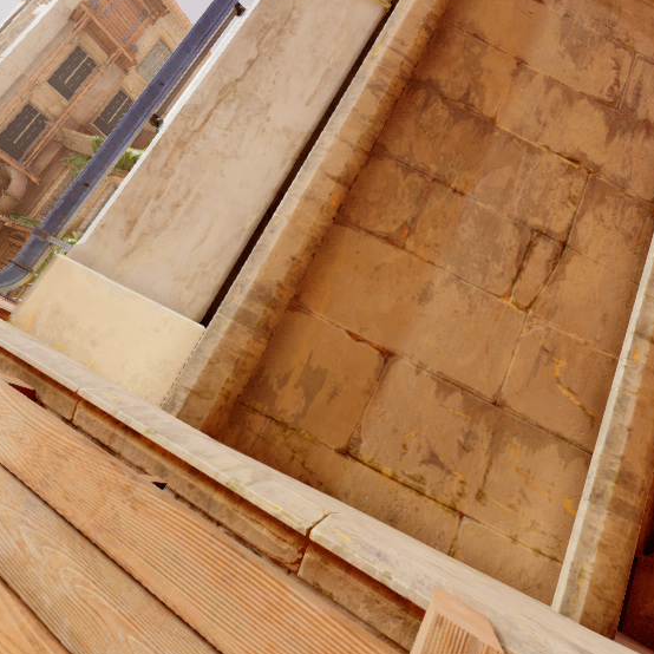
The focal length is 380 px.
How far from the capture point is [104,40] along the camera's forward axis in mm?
18002

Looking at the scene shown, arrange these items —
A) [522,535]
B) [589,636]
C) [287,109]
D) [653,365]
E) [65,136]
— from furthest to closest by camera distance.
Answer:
[65,136]
[287,109]
[653,365]
[522,535]
[589,636]

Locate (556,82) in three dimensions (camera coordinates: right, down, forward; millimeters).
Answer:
(1839, -1960, 3185)

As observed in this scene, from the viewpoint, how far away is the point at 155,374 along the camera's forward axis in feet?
7.58

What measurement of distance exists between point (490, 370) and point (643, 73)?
3.01m

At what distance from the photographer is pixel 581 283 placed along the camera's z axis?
2.75 meters

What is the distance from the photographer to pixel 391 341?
2.42 m

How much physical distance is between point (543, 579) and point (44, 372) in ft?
9.22

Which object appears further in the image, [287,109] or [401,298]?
[287,109]

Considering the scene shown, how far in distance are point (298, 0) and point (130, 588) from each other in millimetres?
4150

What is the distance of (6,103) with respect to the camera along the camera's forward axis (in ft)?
49.5

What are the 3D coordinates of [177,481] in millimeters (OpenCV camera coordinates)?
(-473, 489, 1160)

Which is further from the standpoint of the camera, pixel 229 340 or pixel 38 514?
pixel 229 340

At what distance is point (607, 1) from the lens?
11.5 ft

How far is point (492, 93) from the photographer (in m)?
3.05

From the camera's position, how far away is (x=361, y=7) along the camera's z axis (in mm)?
3365

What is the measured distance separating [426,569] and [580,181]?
10.2 feet

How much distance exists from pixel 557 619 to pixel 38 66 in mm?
24354

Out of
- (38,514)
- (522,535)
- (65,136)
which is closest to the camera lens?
(38,514)

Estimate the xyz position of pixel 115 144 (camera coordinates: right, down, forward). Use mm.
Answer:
(-1619, -1383, 2871)

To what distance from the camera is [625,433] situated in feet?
7.78

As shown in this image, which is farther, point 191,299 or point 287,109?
point 287,109

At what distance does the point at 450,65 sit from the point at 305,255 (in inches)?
81.1
